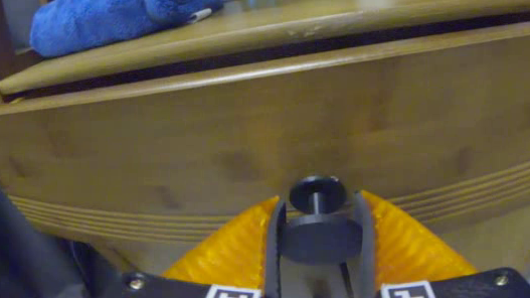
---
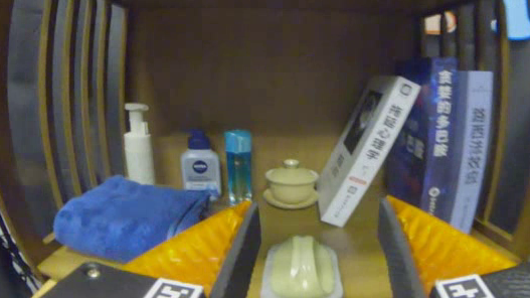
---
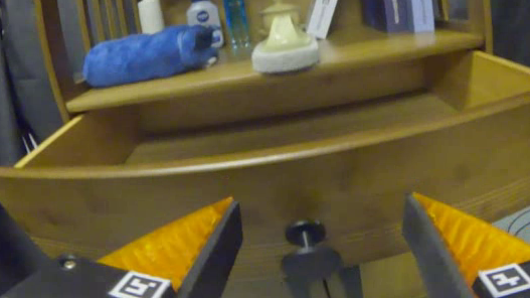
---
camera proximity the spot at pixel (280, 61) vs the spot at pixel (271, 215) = The spot at pixel (271, 215).
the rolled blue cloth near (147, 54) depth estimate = 38cm.
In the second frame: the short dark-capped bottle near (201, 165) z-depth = 52cm.
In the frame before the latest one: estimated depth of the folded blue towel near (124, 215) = 36cm.
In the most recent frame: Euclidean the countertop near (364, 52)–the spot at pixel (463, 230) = 29cm.
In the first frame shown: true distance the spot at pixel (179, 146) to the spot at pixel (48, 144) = 10cm.
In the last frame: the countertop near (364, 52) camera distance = 35cm.
